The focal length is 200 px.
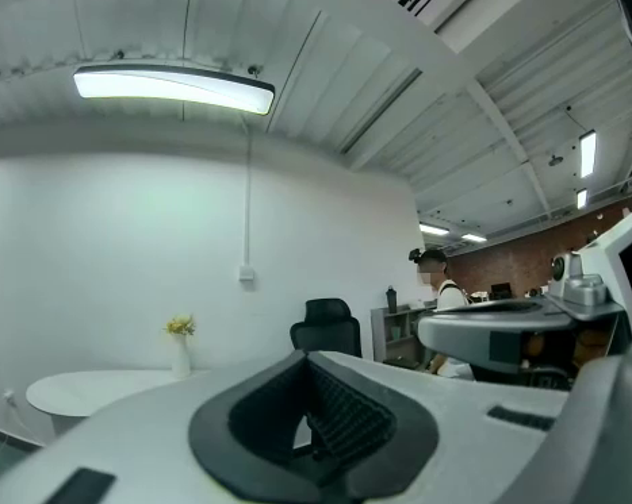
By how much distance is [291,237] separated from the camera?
4.966ft

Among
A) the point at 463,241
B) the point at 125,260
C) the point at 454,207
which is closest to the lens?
the point at 125,260

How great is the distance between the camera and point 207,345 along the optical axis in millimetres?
1043

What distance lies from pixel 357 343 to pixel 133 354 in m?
1.42

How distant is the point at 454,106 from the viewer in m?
1.49

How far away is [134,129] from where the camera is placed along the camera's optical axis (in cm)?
111.7

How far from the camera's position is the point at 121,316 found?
0.84 metres

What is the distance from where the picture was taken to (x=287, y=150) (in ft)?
5.74

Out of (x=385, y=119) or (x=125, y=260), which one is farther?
(x=385, y=119)

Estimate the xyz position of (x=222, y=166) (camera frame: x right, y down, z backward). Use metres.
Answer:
(-0.707, -0.657, -1.404)

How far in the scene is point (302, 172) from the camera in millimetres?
1756

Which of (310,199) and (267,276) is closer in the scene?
(267,276)

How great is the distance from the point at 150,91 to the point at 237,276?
4.041 feet

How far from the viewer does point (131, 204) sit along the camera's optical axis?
1021 mm

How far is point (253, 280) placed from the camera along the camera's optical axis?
128.8 centimetres

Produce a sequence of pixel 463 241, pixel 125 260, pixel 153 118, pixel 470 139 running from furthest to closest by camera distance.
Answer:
pixel 463 241 → pixel 470 139 → pixel 153 118 → pixel 125 260

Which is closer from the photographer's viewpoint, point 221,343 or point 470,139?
point 221,343

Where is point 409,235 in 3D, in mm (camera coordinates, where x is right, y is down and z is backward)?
(1077, -188, -2245)

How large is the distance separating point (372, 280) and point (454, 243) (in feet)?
16.30

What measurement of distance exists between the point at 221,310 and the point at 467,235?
590.2 centimetres

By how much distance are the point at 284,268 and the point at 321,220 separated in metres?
0.54

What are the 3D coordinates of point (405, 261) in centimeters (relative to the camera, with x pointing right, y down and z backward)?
(95.1, 9.9, -208.1)

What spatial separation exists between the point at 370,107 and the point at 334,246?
1.28m
